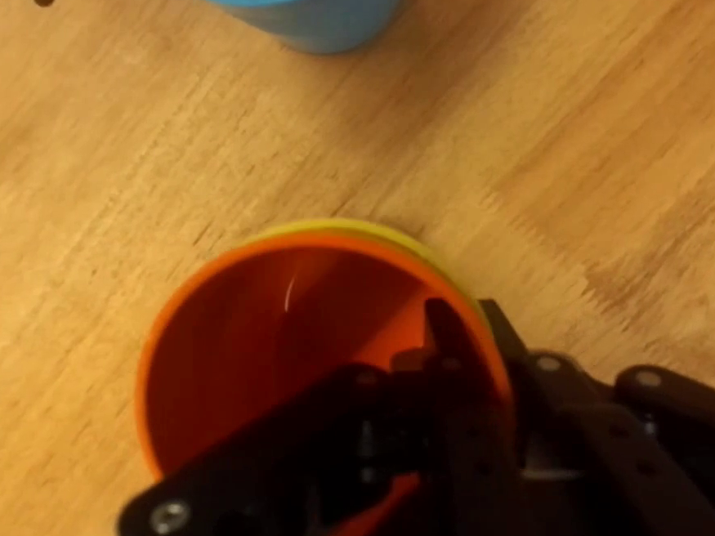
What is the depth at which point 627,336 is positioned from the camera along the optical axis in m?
0.213

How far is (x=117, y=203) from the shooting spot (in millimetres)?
235

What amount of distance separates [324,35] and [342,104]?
3.9cm

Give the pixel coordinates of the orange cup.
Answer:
[292,341]

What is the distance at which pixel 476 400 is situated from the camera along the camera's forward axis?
108 mm

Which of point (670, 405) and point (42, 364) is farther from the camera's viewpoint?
point (42, 364)

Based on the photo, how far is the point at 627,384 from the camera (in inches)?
4.72

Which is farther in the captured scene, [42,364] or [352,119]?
[42,364]

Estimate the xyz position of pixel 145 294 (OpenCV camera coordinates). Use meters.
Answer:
(-0.084, 0.011, 0.237)

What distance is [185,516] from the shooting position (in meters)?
0.084

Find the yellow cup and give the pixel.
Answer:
[337, 225]

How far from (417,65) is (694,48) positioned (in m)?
0.092

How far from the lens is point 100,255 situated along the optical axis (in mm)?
238

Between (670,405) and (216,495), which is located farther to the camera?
(670,405)

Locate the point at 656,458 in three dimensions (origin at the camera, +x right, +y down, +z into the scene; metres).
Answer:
(0.045, 0.029, 0.091)

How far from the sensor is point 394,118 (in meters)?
0.218

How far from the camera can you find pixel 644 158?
20.7cm

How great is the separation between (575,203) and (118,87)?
0.176 m

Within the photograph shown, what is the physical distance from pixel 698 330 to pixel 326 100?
15.5 centimetres
